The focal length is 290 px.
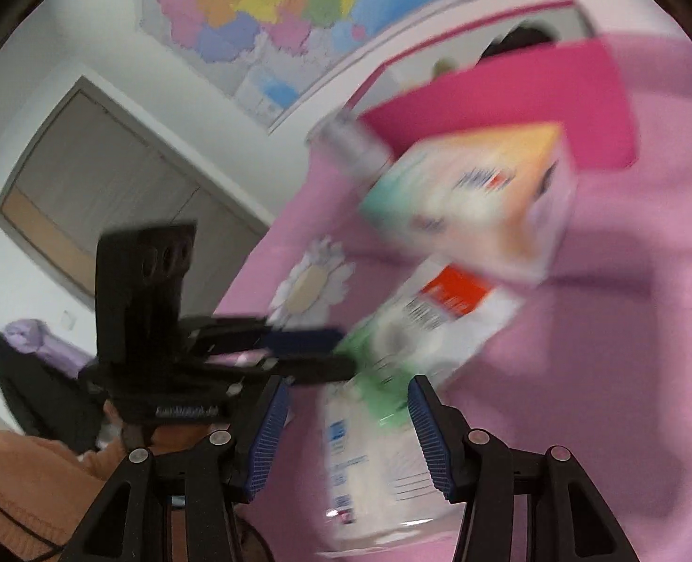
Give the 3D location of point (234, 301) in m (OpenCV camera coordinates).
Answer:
(-0.186, 0.031, 0.460)

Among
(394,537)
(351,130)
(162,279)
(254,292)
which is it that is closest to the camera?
(394,537)

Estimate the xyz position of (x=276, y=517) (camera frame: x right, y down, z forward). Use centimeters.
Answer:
(-4.9, 16.0, 14.5)

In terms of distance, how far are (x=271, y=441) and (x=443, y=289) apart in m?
0.12

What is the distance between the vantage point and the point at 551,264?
0.407ft

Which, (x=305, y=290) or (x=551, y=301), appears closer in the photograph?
(x=551, y=301)

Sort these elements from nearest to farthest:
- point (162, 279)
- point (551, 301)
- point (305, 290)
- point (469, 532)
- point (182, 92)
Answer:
1. point (469, 532)
2. point (551, 301)
3. point (162, 279)
4. point (305, 290)
5. point (182, 92)

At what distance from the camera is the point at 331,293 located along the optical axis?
26.8 cm

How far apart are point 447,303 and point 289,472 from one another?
155 millimetres

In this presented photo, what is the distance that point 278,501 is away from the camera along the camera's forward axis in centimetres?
15.5

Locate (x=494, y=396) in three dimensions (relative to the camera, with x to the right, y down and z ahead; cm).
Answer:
(7.0, 5.3, 11.5)

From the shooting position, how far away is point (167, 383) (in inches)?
4.71

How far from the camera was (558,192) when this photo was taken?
0.379 ft

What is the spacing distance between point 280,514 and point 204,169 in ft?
4.95

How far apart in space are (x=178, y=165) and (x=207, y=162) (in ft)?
0.51

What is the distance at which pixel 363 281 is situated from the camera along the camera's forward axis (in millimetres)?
244

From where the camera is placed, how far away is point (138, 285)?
0.12m

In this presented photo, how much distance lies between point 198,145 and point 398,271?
1362 mm

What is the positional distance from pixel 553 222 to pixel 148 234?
0.671 ft

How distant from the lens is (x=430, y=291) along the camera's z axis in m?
0.16

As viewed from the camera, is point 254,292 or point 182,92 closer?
point 254,292

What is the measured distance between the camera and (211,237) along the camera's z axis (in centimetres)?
135.7
